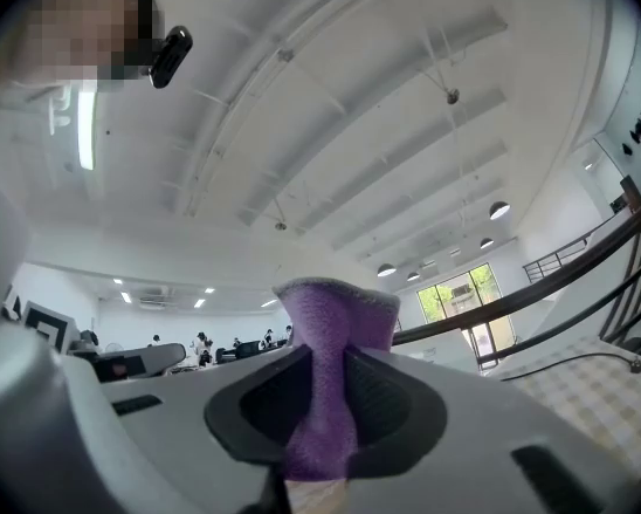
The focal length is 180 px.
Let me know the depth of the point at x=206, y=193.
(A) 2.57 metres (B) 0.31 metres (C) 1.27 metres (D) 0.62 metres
A
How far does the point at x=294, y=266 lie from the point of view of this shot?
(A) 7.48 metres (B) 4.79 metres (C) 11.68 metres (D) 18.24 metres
B
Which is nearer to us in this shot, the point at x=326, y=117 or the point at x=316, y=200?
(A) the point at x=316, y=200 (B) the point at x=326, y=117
B
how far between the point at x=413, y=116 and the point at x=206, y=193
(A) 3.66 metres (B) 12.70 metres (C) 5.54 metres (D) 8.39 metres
A
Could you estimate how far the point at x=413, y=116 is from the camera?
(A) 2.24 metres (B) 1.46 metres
A
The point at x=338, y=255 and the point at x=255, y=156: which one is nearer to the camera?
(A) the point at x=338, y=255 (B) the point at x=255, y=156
B
